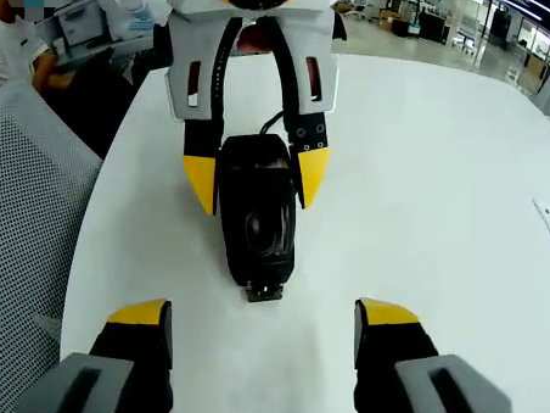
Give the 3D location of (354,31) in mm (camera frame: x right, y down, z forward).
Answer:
(1258, -2632, 3126)

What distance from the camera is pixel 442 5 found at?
2.937m

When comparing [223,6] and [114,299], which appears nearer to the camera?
[223,6]

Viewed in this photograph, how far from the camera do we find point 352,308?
0.569ft

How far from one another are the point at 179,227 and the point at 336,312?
0.475ft

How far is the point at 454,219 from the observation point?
220 mm

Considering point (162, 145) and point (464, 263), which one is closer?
point (464, 263)

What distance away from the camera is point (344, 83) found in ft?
1.248

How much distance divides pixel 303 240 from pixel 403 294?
0.094 m

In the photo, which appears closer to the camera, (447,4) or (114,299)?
(114,299)

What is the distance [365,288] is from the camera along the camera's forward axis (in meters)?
0.183

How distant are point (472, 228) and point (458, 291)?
0.261ft

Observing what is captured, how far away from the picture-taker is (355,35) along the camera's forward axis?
9.745ft

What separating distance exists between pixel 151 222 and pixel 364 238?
187mm

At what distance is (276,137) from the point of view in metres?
0.162

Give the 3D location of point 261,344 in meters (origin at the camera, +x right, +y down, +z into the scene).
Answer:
(-0.009, 0.094, 0.158)

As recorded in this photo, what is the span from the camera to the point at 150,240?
201 millimetres

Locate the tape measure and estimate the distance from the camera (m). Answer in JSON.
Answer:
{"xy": [259, 223], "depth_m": 0.142}
